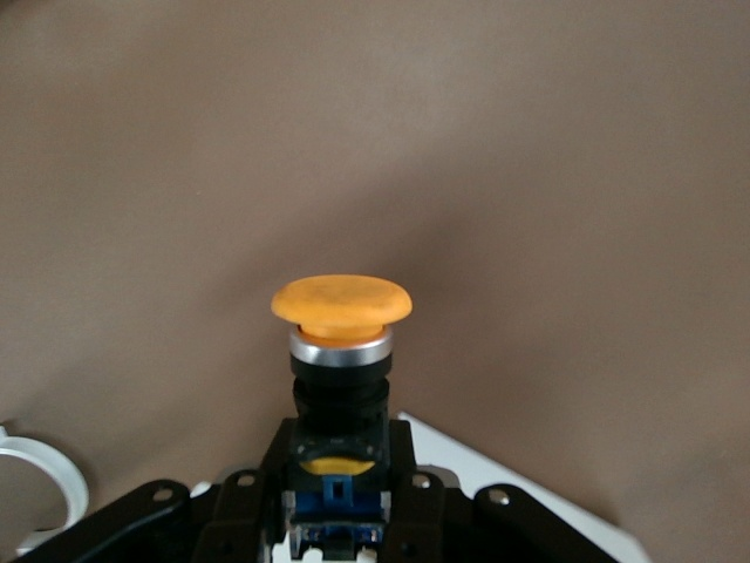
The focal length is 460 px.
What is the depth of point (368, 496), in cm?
12.4
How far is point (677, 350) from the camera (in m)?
0.510
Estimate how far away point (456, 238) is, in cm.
48.3
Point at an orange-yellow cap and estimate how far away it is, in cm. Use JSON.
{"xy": [336, 305], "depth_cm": 13.2}
